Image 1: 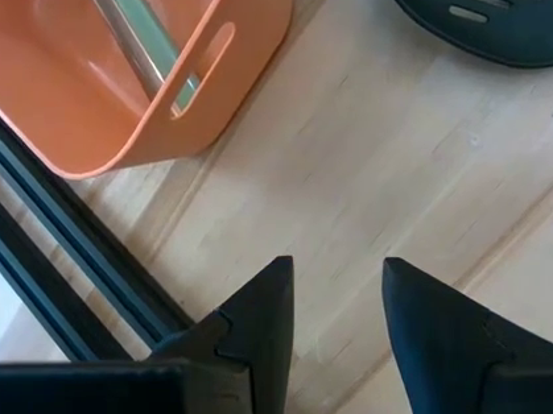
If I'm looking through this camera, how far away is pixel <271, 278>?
Approx. 3.6 inches

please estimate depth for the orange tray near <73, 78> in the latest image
Approx. 10.7 inches

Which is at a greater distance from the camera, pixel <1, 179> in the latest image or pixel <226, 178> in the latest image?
Pixel <1, 179> in the latest image

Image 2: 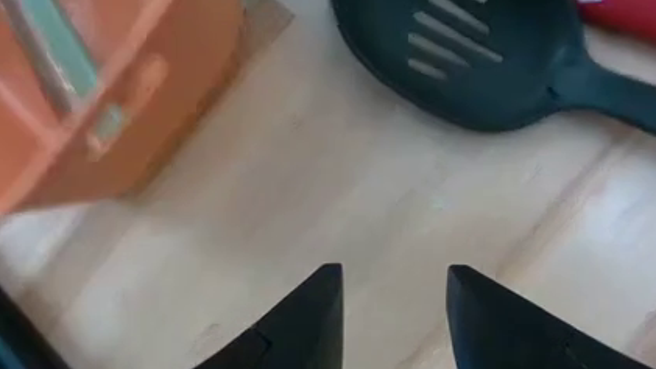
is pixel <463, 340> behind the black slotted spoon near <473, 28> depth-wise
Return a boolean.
False

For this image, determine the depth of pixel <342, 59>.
Approx. 9.0 inches

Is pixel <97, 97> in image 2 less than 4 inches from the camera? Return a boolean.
False

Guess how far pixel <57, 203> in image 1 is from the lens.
Approx. 11.0 inches

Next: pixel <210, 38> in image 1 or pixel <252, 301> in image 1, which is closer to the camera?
Pixel <252, 301> in image 1

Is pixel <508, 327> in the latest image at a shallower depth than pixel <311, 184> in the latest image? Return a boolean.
True

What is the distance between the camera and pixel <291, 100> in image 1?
Approx. 9.0 inches

